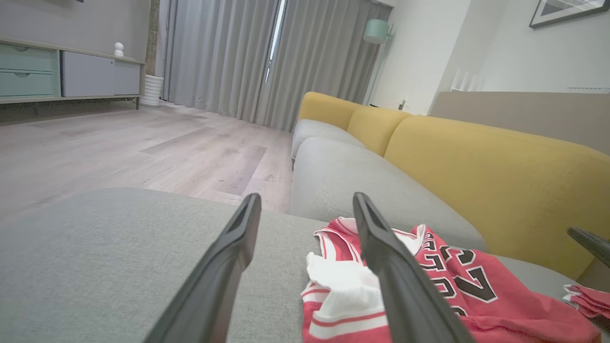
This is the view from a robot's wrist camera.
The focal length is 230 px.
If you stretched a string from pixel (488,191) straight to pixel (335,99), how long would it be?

88.4 inches.

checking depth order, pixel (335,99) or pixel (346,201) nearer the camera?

Pixel (346,201).

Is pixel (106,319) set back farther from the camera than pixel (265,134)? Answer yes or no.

No.

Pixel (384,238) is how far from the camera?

3.0 inches.

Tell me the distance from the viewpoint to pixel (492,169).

30.8 inches.

